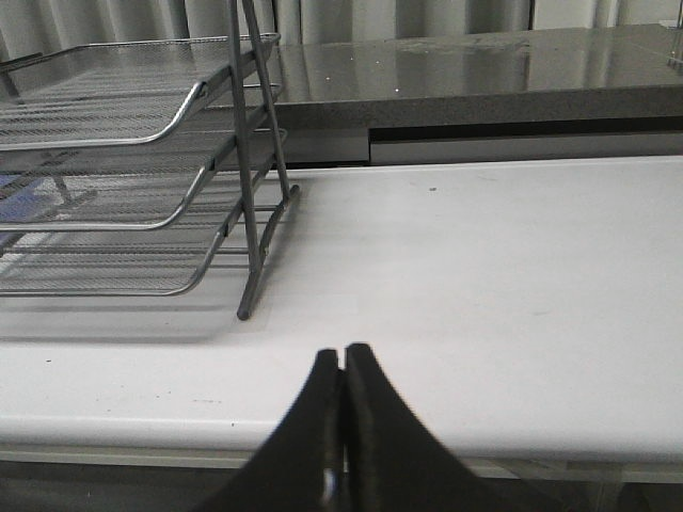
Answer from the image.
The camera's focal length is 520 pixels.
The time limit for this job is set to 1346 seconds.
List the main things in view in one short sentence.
A wire mesh tray rack, a white tabletop, a dark countertop behind it, and a dark gripper at the bottom are in view.
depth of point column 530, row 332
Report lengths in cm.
about 40.8 centimeters
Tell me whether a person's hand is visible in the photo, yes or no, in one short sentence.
No, there is no person's hand visible.
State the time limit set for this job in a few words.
1346 seconds
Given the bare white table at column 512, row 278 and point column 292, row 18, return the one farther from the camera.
point column 292, row 18
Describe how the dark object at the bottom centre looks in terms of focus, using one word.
Blurry
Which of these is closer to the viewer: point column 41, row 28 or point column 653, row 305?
point column 653, row 305
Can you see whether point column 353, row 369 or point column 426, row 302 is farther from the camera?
point column 426, row 302
